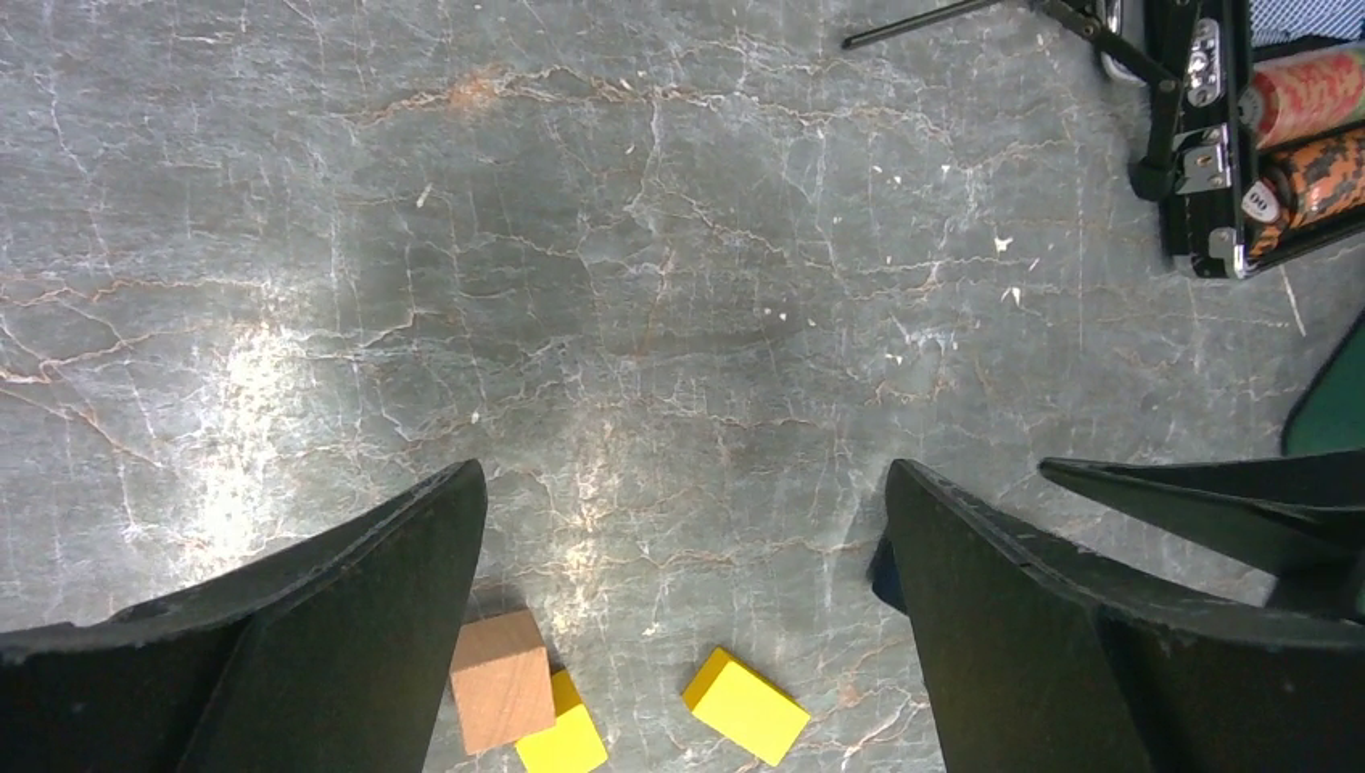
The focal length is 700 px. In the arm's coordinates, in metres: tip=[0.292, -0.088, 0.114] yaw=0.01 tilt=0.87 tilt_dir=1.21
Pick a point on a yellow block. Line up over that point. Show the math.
Yellow block: pixel (731, 699)
Spot straight below the gripper: (570, 416)
Error right in the picture: about 0.059 m
Error up in the picture: about -0.115 m
Picture right, in the arm's axes = (cos(yaw), sin(yaw)) = (cos(0.01), sin(0.01)) = (1.000, 0.010)
Picture up, in the arm's axes = (-sin(yaw), cos(yaw)) = (-0.010, 1.000)
Move = error right * picture right + error up * picture up = 0.059 * (1.000, 0.010) + (-0.115) * (-0.010, 1.000) = (0.060, -0.114) m
New position = tip + move = (0.292, -0.088) + (0.060, -0.114) = (0.352, -0.202) m
Distance to move = sqrt(0.060^2 + (-0.114)^2) = 0.129 m
Already lined up (within 0.02 m)? 0.129 >= 0.02, so no
